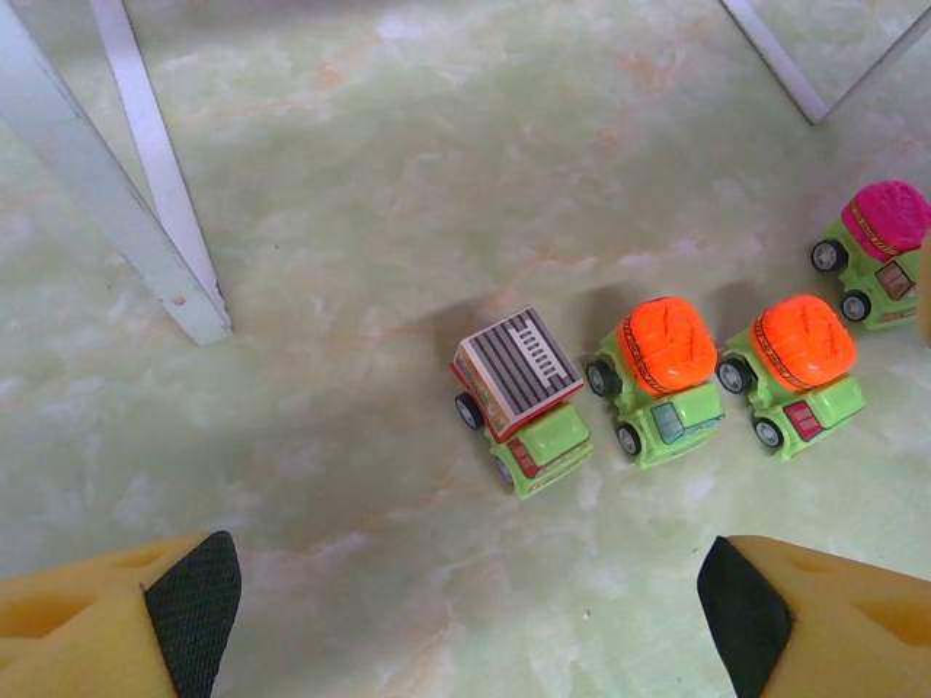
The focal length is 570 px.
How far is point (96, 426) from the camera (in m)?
0.18
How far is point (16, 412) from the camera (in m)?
0.18
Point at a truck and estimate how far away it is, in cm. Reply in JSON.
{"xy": [518, 378], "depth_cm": 16.4}
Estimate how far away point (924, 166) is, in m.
0.27
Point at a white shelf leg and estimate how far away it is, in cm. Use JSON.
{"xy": [40, 108], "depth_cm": 9.7}
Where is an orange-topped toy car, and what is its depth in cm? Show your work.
Pixel: (790, 362)
Edge pixels: (758, 319), (833, 428)
Size in the image = √((833 - 758)² + (428 - 319)²) = 132 px
Physical size ≈ 4.2 cm
Depth = focal length · physical size / size in the image = 570 · 4.2 / 132 = 18.1 cm
